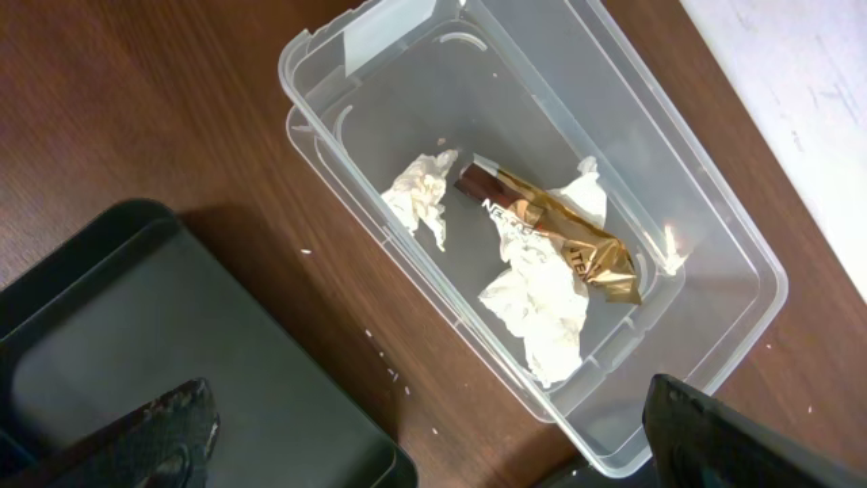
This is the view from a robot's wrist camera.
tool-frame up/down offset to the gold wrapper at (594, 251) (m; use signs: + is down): 0.076
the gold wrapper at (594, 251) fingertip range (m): 0.264
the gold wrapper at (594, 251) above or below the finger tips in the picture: above
